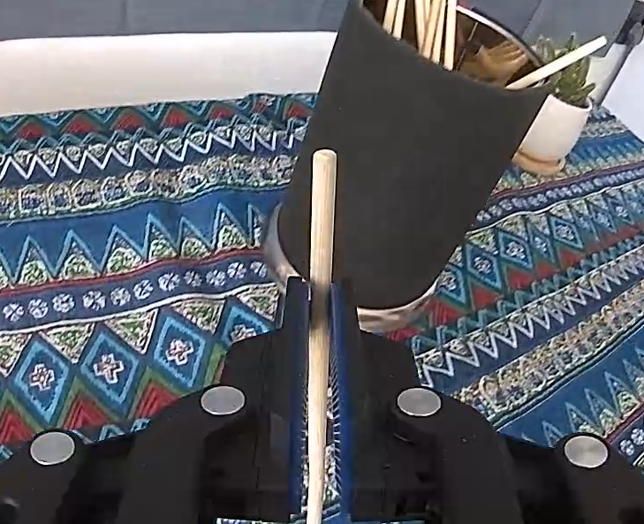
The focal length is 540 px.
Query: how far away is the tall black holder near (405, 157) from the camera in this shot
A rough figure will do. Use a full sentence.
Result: The depth of the tall black holder near (405, 157) is 23 cm.
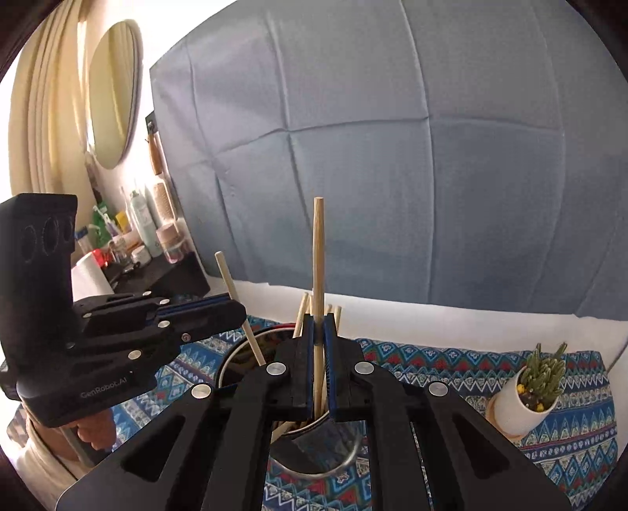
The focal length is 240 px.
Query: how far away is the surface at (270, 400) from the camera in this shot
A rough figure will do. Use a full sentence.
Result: The depth of the surface at (270, 400) is 7 cm.
